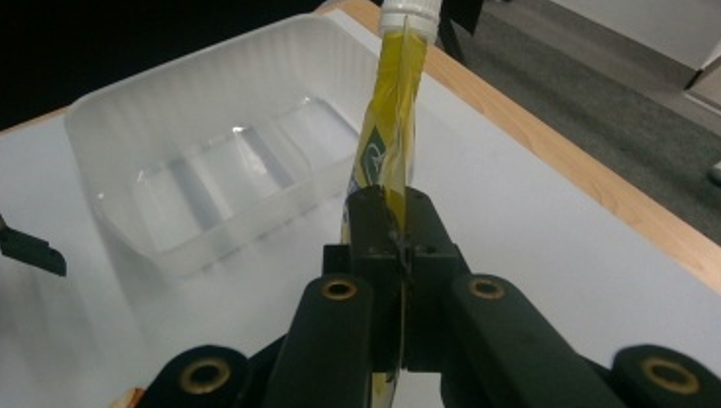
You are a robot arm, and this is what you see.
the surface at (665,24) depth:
139.9 cm
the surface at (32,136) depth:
42.4 cm
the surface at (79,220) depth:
36.3 cm
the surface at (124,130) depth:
35.3 cm
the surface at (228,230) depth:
31.0 cm
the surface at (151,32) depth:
123.0 cm
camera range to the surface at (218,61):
36.7 cm
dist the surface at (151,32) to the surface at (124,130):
107.0 cm
